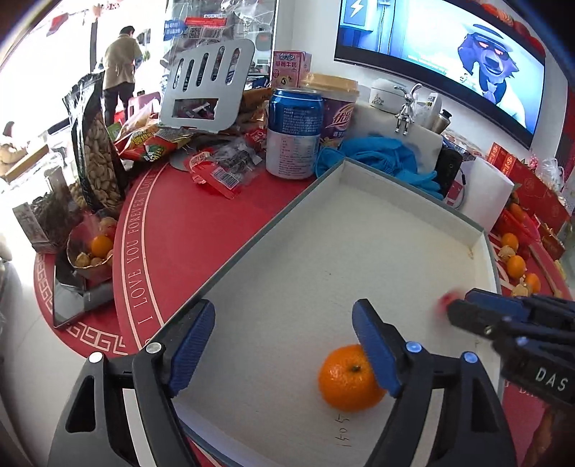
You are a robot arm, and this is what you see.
Q1. Estimate the distance that separates pixel (267, 344) and the round orange mandarin at (350, 383). Report lengths in cm. Just the number.
A1. 5.6

Q2. Estimate the distance that separates pixel (444, 354) and pixel (232, 181). Report lengths in cm. Just the number.
A2. 26.8

Q3. Estimate the distance that separates pixel (373, 237) and pixel (444, 211). Report lengths in cm. Just the number.
A3. 11.3

Q4. Estimate the distance that separates pixel (400, 209) and pixel (343, 137). Report lengths in cm. Just the number.
A4. 13.0

Q5. How far is the round orange mandarin at (350, 383) from me, looking through this camera? Report lengths in cm. Just the number.
A5. 9.1

Q6. Tell me the distance from the viewpoint to pixel (444, 211). Report lengths in cm. Just the number.
A6. 21.3

Q7. Tell me the distance between the camera and pixel (232, 181). Report lengths in cm. Just the number.
A7. 24.2

